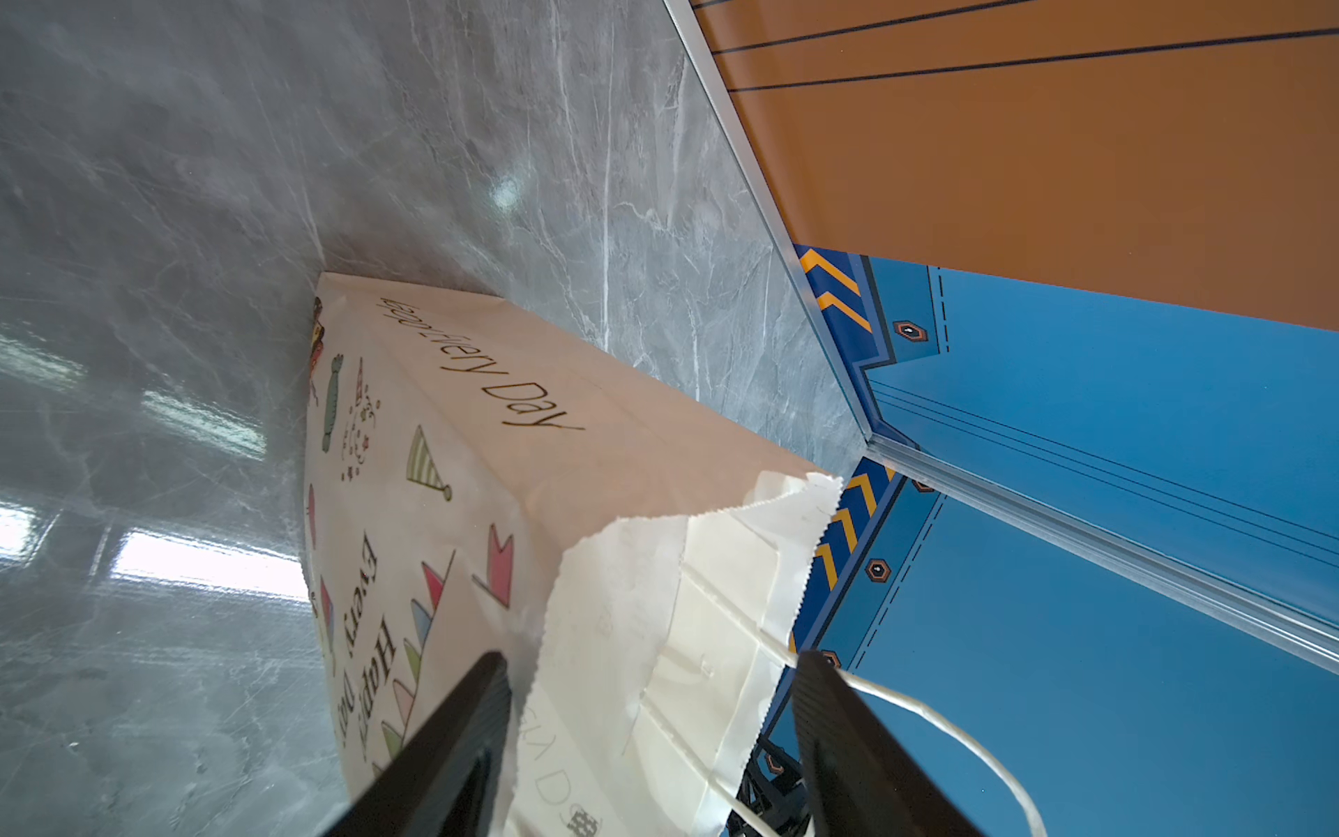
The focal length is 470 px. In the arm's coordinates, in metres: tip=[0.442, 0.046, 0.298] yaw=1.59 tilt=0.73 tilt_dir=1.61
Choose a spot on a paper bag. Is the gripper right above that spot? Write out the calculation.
Paper bag: pixel (499, 455)
Going straight down, the gripper lands at: (342, 335)
Gap right in the picture ≈ -0.002 m
Gap up in the picture ≈ 0.022 m, after correcting for the viewing angle (in raw pixels, the point is below the landing spot)
Picture right, in the arm's axes = (cos(yaw), sin(yaw)) = (cos(1.59), sin(1.59)) = (-0.019, 1.000)
Picture up, in the arm's axes = (-sin(yaw), cos(yaw)) = (-1.000, -0.019)
Move = gap right × picture right + gap up × picture up = -0.002 × (-0.019, 1.000) + 0.022 × (-1.000, -0.019) = (-0.022, -0.002) m
New position = tip + move = (0.442, 0.046) + (-0.022, -0.002) = (0.420, 0.044) m
Distance to move = √((-0.022)² + (-0.002)²) = 0.022 m
Lined up (within 0.02 m)? 0.022 ≥ 0.02, so no
